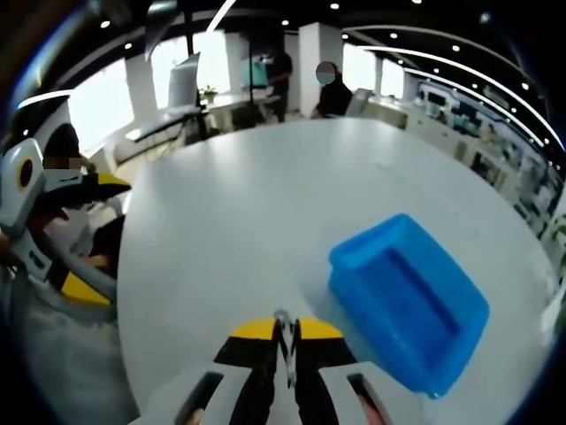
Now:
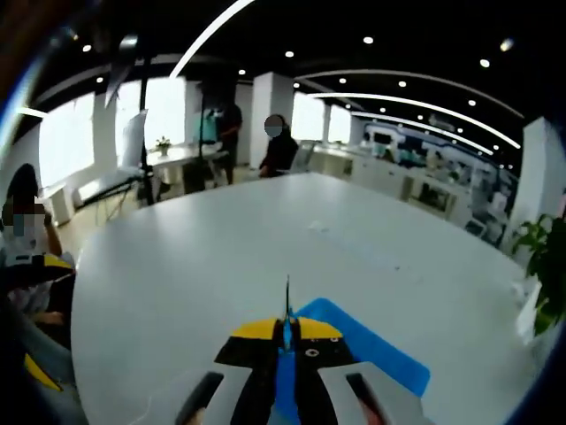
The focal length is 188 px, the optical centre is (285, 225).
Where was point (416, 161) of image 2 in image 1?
[469, 130]
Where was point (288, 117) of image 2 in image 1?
[339, 66]
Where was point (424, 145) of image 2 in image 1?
[479, 116]
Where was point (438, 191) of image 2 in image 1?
[489, 165]
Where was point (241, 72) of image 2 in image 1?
[285, 22]
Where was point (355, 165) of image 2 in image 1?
[409, 120]
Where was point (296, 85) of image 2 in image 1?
[345, 36]
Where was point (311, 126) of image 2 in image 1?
[363, 78]
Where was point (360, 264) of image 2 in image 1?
[421, 203]
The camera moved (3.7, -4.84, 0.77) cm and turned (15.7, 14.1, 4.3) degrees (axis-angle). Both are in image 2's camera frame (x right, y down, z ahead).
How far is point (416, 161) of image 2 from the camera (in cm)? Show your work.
Match in image 1: (469, 130)
Lens distortion: too large to triangulate
Depth ≈ 376.5 cm
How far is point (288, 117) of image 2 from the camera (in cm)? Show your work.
Match in image 1: (339, 66)
Lens distortion: too large to triangulate
Depth ≈ 359.3 cm
